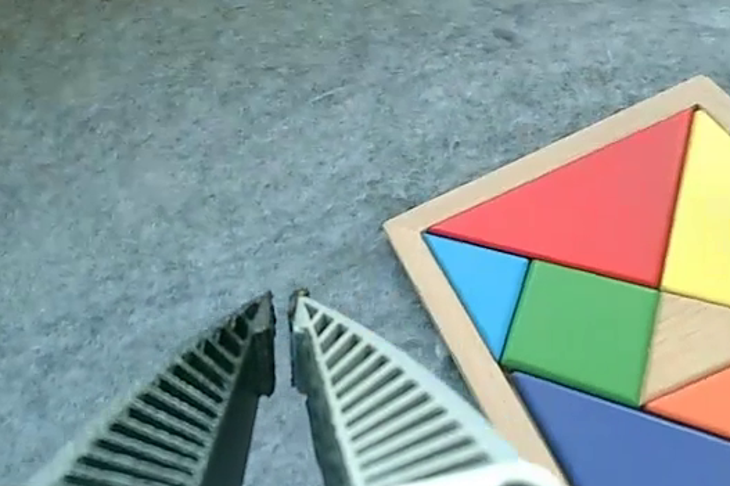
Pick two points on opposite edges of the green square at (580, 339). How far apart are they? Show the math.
True size ≈ 3.3 cm
Edge pixels: (569, 385), (597, 276)
Size in the image = √((597 - 569)² + (385 - 276)²) = 113 px
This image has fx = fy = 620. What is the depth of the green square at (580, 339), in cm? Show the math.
Depth = focal length × true size / size in the image = 620 × 3.3 / 113 = 18.1 cm
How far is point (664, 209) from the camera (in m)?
0.188
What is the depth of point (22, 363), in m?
0.234
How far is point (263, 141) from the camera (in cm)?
25.9
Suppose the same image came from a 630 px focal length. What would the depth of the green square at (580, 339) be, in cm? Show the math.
Depth = focal length × true size / size in the image = 630 × 3.3 / 113 = 18.4 cm
